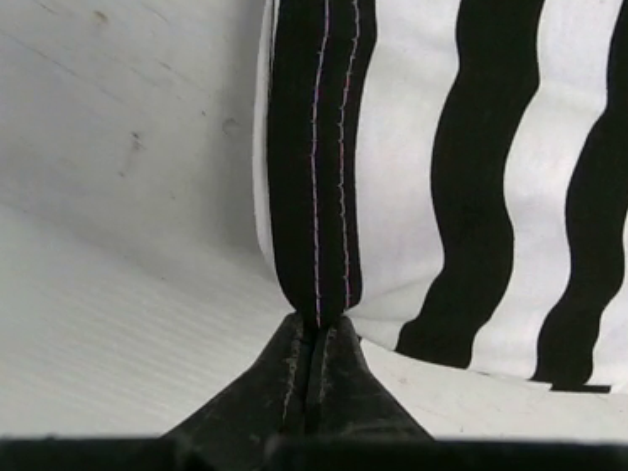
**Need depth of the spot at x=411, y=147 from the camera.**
It's 15.3 centimetres away.

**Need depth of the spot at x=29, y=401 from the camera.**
It's 18.7 centimetres away.

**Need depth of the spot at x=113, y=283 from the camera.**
It's 17.0 centimetres away.

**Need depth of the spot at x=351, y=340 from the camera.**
It's 12.4 centimetres away.

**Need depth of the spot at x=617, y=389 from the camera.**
It's 19.2 centimetres away.

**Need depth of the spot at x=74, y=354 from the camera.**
It's 18.0 centimetres away.

